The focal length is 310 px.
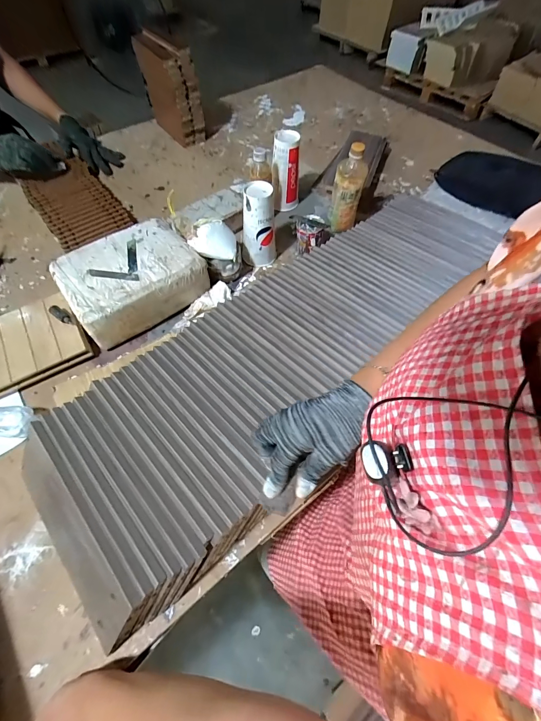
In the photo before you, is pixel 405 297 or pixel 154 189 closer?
pixel 405 297

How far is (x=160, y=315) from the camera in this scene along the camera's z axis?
0.658 metres

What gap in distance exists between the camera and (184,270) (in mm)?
632

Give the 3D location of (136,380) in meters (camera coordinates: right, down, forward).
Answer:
(-0.209, 0.031, 0.487)

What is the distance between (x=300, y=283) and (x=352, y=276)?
0.335 feet

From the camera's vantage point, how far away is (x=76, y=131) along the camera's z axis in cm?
91.9

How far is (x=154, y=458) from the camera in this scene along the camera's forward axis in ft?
1.382

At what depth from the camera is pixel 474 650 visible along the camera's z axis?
135 millimetres

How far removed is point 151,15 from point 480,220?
1.617 m

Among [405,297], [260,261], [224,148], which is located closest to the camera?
[405,297]

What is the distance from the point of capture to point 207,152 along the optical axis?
3.395ft

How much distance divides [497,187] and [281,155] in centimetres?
49.5

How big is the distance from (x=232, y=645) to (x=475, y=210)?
1.450 metres

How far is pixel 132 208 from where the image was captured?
0.890m

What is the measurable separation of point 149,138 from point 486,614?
1329mm

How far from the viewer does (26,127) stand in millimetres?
1054

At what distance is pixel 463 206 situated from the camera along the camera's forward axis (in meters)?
0.698

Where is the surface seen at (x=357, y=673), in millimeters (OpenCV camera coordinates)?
(104, 373, 372)

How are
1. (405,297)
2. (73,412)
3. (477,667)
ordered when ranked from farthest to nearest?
(405,297) > (73,412) > (477,667)

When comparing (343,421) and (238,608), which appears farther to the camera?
(238,608)

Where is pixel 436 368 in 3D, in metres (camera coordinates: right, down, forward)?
(0.111, 0.005, 0.210)

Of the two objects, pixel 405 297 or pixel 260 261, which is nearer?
pixel 405 297

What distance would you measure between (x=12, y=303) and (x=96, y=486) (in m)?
0.525
